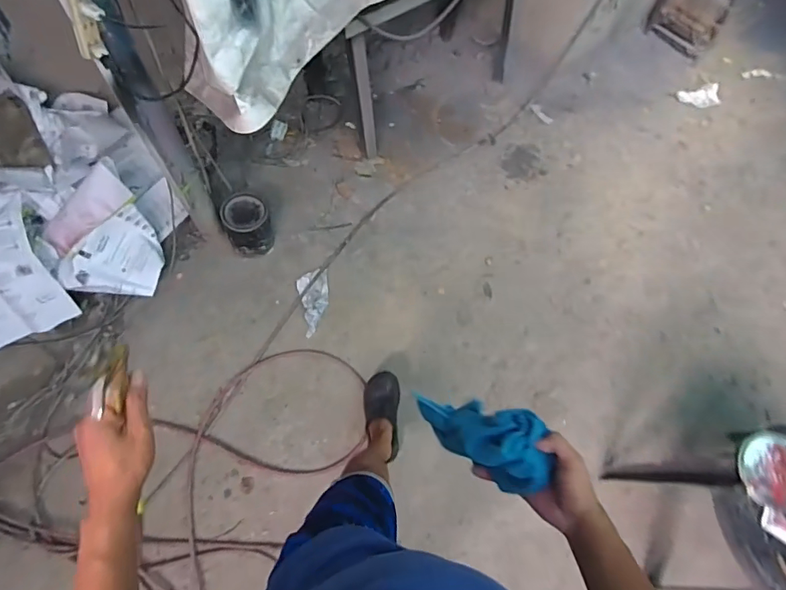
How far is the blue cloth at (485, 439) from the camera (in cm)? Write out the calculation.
Opposite edges: (418, 407), (549, 431)
Physical size ≈ 19.2 cm
Size in pixels = √((549 − 418)² + (431 − 407)²) = 133 px
Focal length ≈ 460 px
Depth = focal length × physical size ÷ size in pixels = 460 × 19.2 ÷ 133 = 66.4 cm
